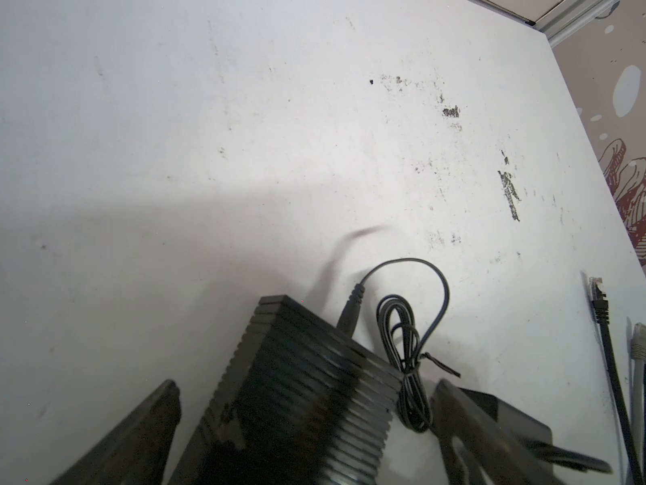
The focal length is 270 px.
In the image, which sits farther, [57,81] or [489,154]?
[489,154]

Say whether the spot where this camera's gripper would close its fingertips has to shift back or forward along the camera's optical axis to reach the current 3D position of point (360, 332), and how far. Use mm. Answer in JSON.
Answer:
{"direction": "forward", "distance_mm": 54}

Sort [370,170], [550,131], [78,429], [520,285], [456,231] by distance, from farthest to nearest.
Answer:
[550,131] > [520,285] > [456,231] > [370,170] > [78,429]

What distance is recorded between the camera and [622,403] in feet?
0.902

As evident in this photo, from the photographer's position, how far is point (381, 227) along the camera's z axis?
17.4cm

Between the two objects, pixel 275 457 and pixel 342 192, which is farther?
pixel 342 192

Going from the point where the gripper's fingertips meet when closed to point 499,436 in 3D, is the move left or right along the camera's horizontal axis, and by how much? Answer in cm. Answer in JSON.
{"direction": "right", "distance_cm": 5.1}

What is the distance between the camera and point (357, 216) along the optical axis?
0.166 metres

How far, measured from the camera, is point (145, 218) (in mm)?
107

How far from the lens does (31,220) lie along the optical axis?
8.8 cm

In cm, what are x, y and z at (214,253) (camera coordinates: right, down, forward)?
(-4.9, 0.4, 11.8)

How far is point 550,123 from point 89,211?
48.4 centimetres

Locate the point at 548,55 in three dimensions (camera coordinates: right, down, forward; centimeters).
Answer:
(34.0, -26.4, 42.9)

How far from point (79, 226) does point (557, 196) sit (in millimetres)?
424

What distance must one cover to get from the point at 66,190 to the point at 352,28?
0.687 ft

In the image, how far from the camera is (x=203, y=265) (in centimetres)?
11.5

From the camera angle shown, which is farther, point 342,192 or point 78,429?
point 342,192

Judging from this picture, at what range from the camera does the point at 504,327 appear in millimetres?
217

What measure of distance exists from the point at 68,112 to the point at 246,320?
10.6 cm

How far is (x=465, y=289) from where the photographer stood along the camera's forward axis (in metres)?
0.203

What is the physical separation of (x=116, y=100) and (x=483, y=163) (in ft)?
0.910

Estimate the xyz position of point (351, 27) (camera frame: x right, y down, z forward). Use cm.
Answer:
(2.1, -15.1, 20.4)

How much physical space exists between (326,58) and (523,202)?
0.231 meters

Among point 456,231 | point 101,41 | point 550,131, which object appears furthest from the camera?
point 550,131

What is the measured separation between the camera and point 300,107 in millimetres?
162

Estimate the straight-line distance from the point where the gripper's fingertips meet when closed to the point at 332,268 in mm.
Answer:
65

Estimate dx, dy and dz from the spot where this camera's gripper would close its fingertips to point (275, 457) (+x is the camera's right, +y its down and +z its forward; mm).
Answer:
(-8, 14, -10)
